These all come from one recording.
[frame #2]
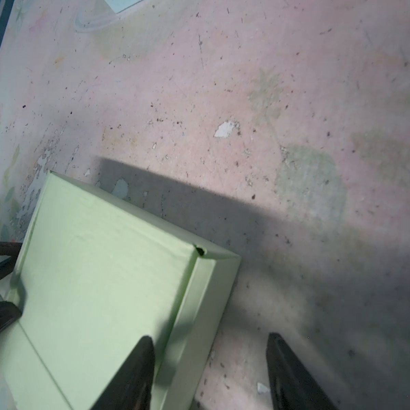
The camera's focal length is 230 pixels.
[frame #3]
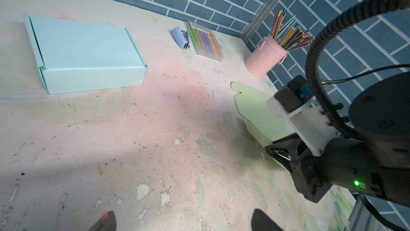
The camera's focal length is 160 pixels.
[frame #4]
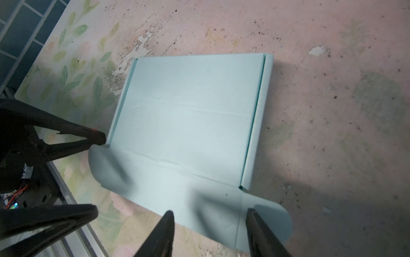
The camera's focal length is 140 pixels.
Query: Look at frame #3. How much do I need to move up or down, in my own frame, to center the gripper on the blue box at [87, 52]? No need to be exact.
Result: Move 76 millimetres up.
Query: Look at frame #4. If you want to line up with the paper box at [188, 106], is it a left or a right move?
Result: Confirmed: left.
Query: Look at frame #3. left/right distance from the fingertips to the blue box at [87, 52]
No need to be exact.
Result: Roughly 146 millimetres to the left.
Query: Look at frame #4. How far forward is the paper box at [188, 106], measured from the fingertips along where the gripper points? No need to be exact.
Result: 66 millimetres.
